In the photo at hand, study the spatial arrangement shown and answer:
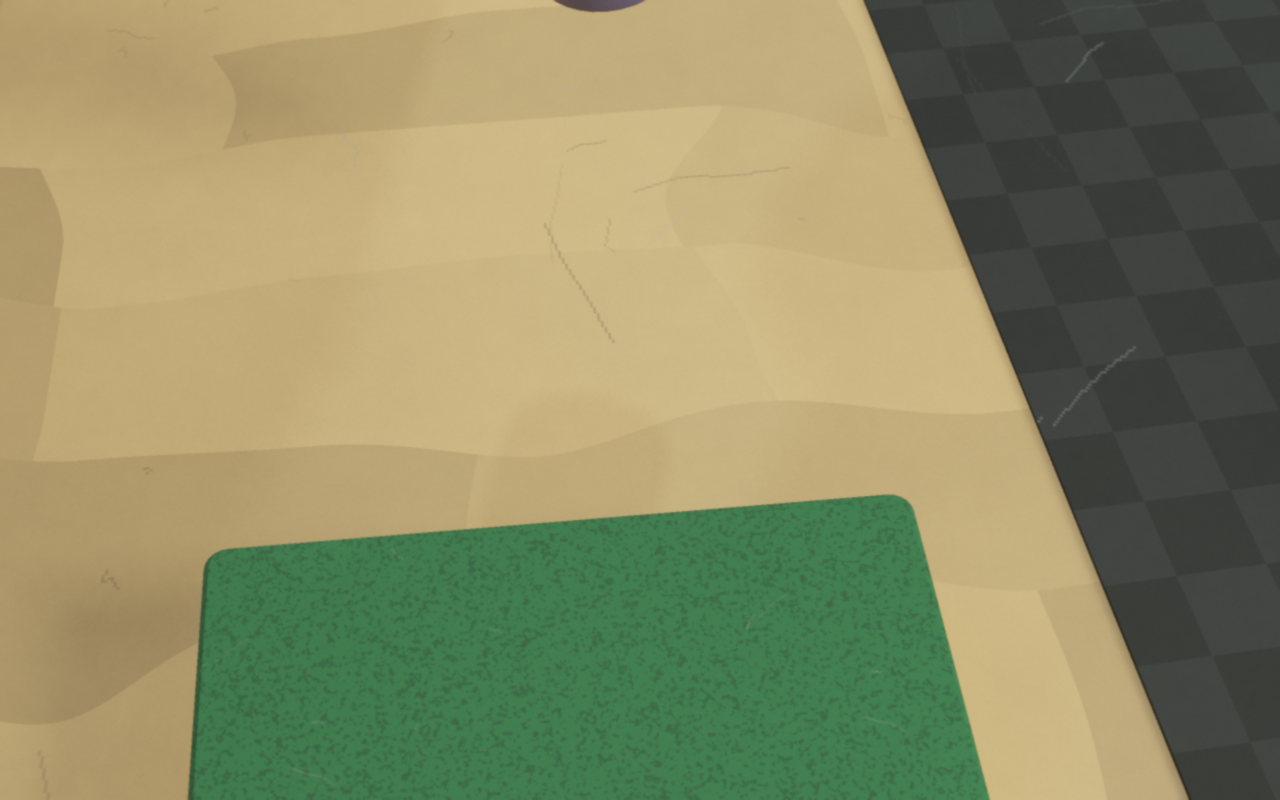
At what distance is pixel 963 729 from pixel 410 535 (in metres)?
0.09

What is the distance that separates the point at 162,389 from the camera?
0.34 m

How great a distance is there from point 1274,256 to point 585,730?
195 millimetres

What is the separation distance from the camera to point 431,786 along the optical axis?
0.800 ft

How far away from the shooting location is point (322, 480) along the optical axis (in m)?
0.32

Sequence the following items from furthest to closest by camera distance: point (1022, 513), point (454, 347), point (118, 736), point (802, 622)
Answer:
point (454, 347), point (1022, 513), point (118, 736), point (802, 622)

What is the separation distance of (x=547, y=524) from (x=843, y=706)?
56 mm

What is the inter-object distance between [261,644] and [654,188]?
0.503 ft

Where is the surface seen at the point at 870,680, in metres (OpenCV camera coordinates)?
(0.034, 0.042, 0.256)

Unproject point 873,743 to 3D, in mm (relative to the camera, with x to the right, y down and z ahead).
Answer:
(34, 50, 249)

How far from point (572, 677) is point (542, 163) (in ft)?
0.51

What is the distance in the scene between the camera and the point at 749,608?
26.4 centimetres

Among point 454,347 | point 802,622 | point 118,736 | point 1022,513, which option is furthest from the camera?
point 454,347

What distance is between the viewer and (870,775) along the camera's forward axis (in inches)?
9.66

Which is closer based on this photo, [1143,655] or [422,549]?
[422,549]

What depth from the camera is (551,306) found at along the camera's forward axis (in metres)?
0.35

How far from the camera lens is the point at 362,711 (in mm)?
252

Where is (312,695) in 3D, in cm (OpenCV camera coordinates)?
(-4.9, 4.4, 25.3)

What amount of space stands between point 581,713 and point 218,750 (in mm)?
53

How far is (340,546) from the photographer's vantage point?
0.888ft

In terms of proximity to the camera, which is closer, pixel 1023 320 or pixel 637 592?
pixel 637 592

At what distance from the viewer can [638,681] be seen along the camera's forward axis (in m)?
0.26
